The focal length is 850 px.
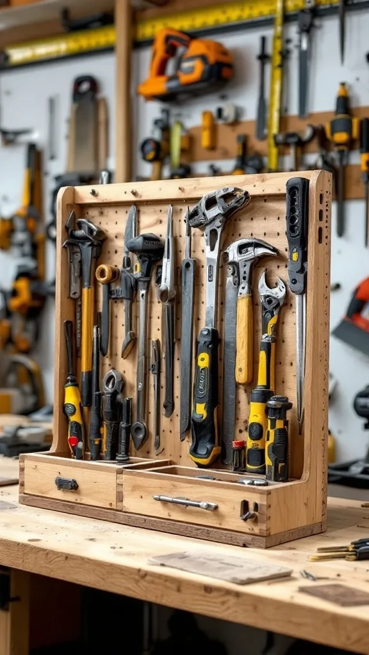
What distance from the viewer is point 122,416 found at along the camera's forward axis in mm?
2012

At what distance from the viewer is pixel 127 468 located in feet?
5.98

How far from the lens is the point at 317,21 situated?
10.8 ft

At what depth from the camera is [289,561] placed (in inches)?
59.7

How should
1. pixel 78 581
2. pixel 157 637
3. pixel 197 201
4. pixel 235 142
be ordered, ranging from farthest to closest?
pixel 235 142, pixel 157 637, pixel 197 201, pixel 78 581

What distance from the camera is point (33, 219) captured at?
4188 millimetres

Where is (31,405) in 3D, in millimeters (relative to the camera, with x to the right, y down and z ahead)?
(-730, 373, 4059)

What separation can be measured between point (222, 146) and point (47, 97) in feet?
3.80

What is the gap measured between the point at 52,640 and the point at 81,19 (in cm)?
287

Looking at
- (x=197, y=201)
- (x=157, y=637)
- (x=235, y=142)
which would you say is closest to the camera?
(x=197, y=201)

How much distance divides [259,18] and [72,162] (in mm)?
1132

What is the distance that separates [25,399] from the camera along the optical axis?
4.08 meters

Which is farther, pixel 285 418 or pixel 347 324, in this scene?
pixel 347 324

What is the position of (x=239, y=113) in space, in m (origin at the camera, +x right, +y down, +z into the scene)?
(0.23, -0.88, 3.51)

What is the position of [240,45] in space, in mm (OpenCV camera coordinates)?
(231, -1164, 3518)

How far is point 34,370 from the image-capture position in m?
4.10

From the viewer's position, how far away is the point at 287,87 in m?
3.38

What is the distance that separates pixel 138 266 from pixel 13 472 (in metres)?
0.75

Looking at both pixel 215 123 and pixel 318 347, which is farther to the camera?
pixel 215 123

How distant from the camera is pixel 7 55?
14.4 feet

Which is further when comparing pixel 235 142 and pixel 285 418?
pixel 235 142

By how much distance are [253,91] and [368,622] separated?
266cm

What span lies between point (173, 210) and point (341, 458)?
62.1 inches
